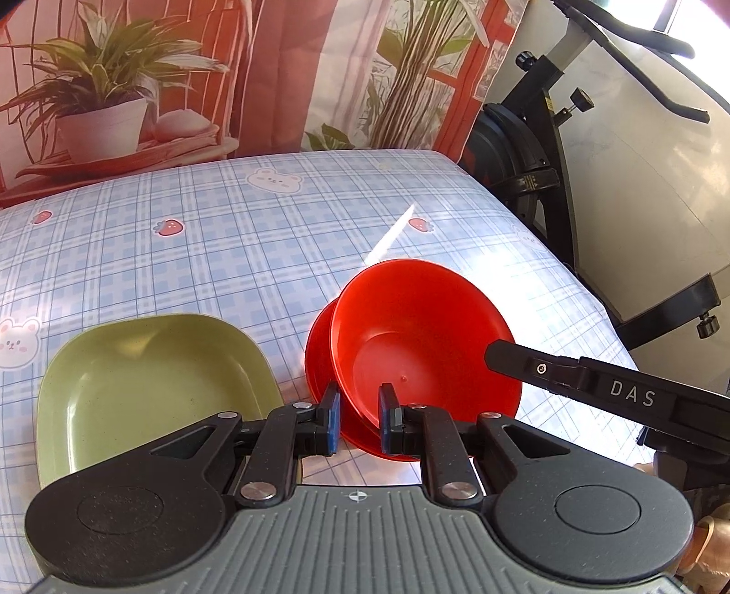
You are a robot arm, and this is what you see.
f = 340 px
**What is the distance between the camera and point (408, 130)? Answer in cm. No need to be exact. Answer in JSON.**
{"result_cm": 61}

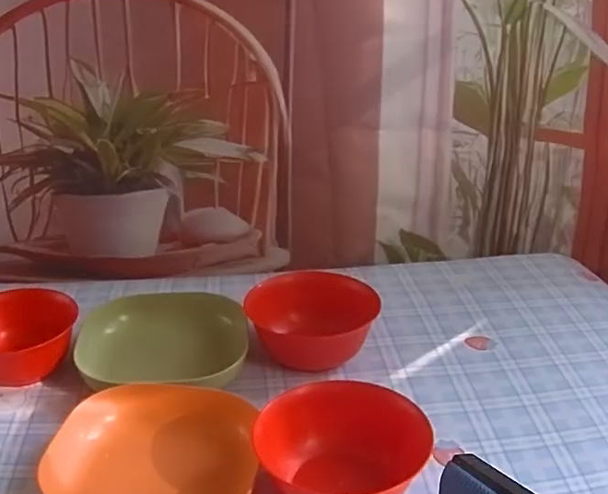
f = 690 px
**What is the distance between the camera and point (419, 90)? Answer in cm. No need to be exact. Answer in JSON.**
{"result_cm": 82}

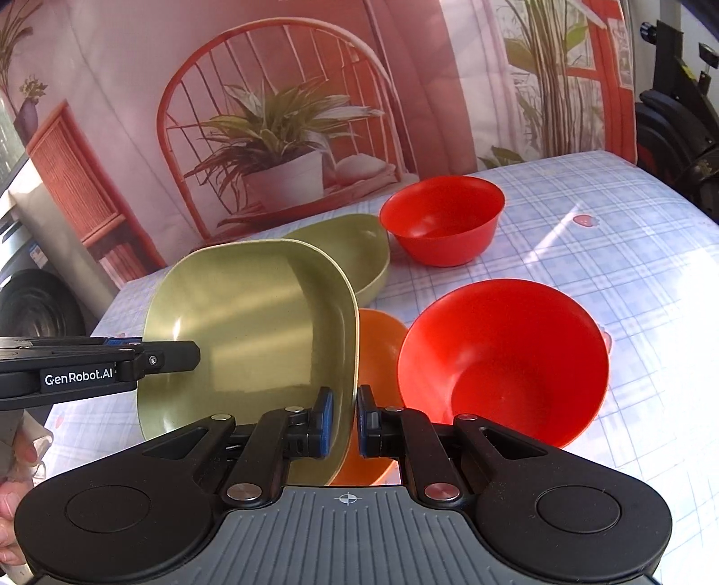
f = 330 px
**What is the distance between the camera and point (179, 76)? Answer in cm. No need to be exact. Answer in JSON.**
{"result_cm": 40}

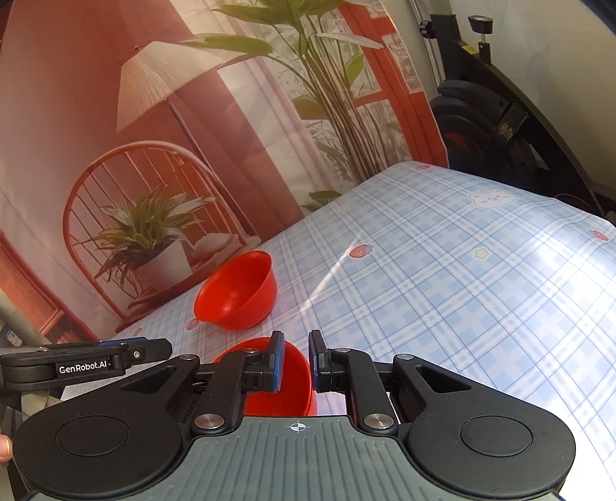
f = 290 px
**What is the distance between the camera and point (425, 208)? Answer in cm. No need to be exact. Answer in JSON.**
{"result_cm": 35}

